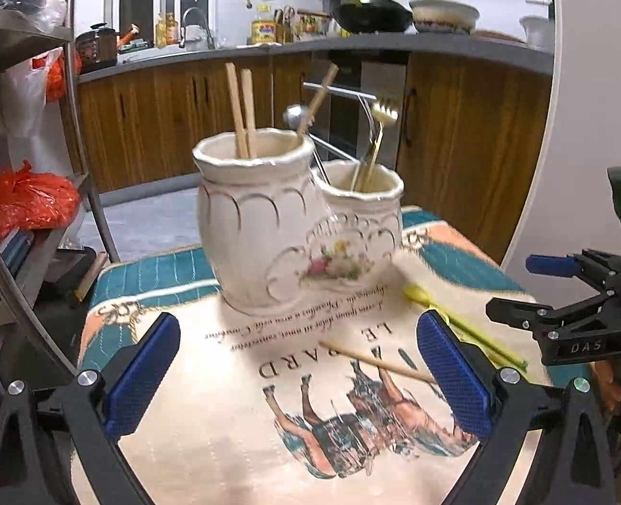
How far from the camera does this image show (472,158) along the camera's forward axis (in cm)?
53.1

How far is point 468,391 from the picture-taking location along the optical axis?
7.0cm

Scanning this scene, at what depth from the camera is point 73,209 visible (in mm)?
468

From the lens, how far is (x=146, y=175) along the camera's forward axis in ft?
4.682

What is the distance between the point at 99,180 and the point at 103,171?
6.0 cm

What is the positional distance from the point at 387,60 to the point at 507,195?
484 mm

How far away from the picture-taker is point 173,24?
4.589ft

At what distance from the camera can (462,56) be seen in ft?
1.475

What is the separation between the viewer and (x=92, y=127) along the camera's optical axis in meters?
1.128

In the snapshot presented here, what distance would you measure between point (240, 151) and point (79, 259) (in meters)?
0.777

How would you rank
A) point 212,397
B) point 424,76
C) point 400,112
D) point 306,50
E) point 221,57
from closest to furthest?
point 212,397 < point 424,76 < point 400,112 < point 306,50 < point 221,57

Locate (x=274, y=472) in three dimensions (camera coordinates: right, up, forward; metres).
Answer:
(-0.019, -0.129, 0.136)

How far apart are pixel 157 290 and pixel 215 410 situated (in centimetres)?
13.3

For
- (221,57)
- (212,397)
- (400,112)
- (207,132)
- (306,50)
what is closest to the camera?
(212,397)

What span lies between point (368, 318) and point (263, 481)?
154 millimetres

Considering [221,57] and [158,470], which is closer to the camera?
[158,470]

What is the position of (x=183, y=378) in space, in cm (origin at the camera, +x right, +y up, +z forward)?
(-8.9, -9.1, 18.2)

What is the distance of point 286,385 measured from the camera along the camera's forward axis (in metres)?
0.187

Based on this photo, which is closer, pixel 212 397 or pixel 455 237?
pixel 212 397

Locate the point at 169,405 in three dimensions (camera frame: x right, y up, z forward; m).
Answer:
(-0.093, -0.105, 0.163)

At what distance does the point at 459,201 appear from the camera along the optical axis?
1.965 feet

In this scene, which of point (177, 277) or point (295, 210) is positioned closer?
point (295, 210)

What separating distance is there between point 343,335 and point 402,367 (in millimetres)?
53
